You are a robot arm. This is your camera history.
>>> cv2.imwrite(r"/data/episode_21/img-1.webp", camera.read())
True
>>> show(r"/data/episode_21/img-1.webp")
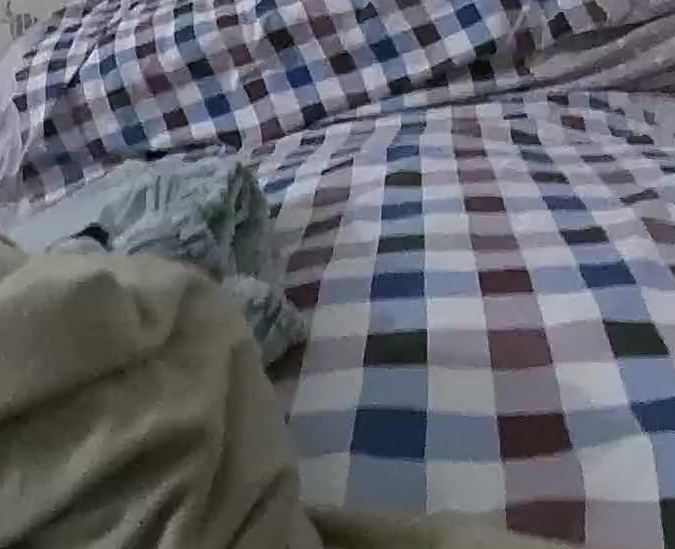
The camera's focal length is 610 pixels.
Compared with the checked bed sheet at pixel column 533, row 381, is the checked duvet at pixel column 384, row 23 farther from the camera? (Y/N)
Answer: Y
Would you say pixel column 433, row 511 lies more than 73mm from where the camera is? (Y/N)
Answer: Y
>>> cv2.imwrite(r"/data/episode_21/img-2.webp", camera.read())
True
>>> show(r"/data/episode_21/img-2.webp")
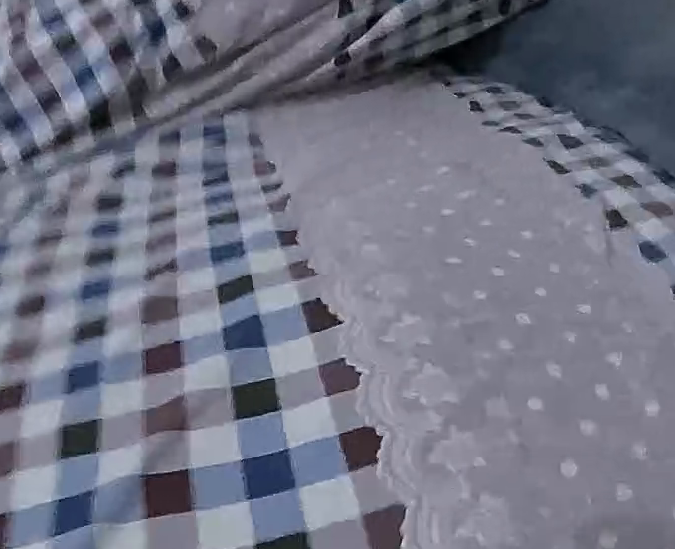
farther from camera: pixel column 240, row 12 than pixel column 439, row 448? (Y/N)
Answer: Y
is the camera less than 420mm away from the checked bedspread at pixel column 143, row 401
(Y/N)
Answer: Y
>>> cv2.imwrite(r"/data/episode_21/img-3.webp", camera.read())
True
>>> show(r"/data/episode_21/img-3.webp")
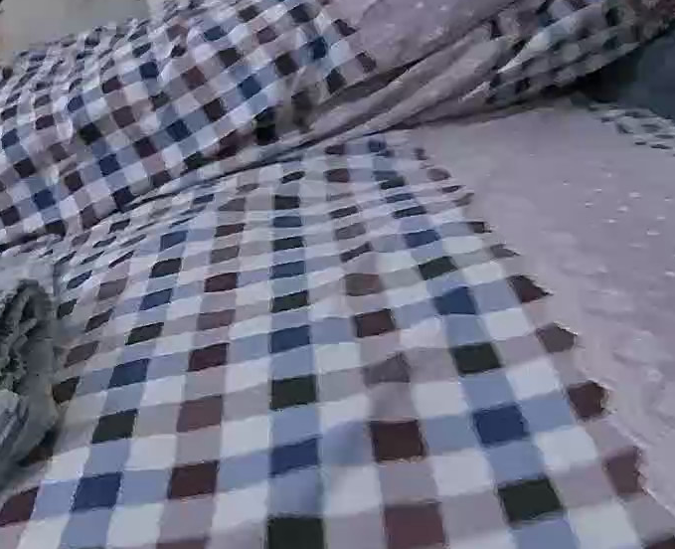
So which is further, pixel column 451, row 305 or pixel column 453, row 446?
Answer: Pixel column 451, row 305
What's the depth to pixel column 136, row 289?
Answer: 461mm
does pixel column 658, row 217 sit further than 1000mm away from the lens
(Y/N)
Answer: N
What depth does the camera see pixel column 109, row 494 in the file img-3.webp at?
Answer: 261mm
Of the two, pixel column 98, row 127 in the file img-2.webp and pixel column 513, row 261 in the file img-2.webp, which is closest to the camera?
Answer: Pixel column 513, row 261 in the file img-2.webp
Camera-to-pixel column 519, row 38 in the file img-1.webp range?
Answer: 589mm
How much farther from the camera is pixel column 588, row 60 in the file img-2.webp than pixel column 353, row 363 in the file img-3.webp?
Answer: 315mm
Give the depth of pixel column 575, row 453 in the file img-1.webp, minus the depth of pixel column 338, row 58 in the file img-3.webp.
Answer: -489mm
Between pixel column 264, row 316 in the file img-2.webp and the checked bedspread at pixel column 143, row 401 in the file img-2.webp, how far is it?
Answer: 90mm
